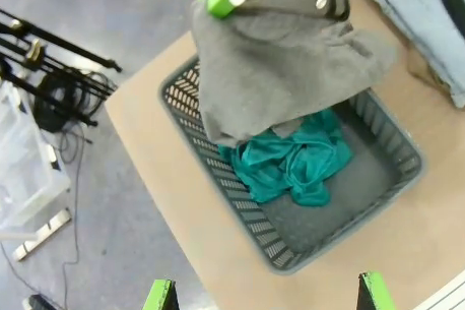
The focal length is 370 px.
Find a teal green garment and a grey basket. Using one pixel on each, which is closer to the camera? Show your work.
Teal green garment: at (296, 164), depth ≈ 47.9 cm
Grey basket: at (289, 233), depth ≈ 53.7 cm
Depths: 47.9 < 53.7
Closer: teal green garment
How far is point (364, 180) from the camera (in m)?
0.523
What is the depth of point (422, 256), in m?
0.491
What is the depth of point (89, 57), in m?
1.435
